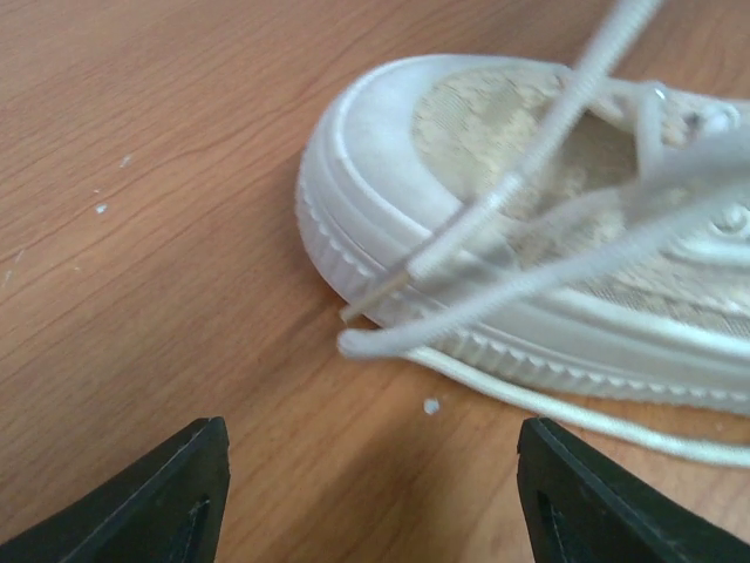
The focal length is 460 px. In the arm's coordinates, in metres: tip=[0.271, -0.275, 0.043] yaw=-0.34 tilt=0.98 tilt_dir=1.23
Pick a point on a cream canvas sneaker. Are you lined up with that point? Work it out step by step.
Cream canvas sneaker: pixel (534, 222)
Where the gripper would land if it went straight down: (375, 474)
Gap right in the image ≈ 0.036 m
Gap up in the image ≈ 0.045 m
Image right, in the arm's axes = (cos(yaw), sin(yaw)) = (cos(-0.34), sin(-0.34)) = (0.943, -0.333)
Image up, in the arm's axes = (-sin(yaw), cos(yaw)) = (0.333, 0.943)
Move = gap right × image right + gap up × image up = 0.036 × (0.943, -0.333) + 0.045 × (0.333, 0.943) = (0.049, 0.030) m
Target = tip + move = (0.271, -0.275) + (0.049, 0.030) = (0.320, -0.245) m
Distance to move = √(0.049² + 0.030²) = 0.057 m
Lined up (within 0.02 m)? 0.057 ≥ 0.02, so no
